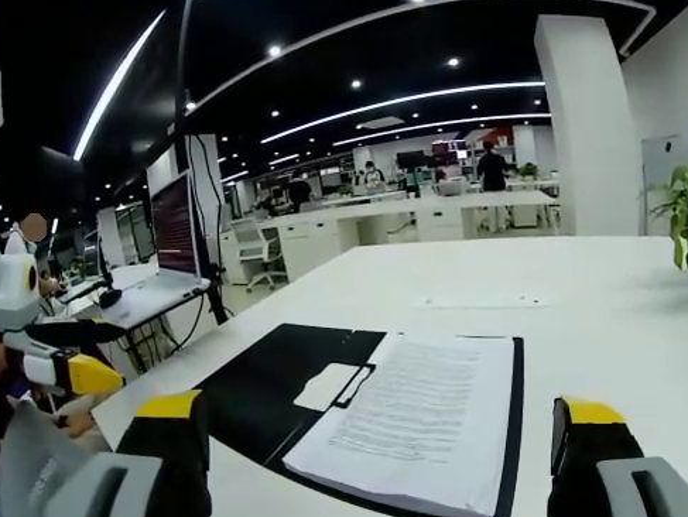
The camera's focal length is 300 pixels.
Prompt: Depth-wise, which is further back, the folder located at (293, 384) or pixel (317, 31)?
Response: Pixel (317, 31), it's more distant.

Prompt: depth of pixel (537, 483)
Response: That's 16.5 centimetres.

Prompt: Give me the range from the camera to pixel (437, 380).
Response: Approximately 34.5 centimetres.

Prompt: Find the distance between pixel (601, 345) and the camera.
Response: Looks like 30.7 centimetres.

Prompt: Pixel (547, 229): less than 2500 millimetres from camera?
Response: no

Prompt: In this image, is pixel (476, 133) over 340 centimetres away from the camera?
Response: yes

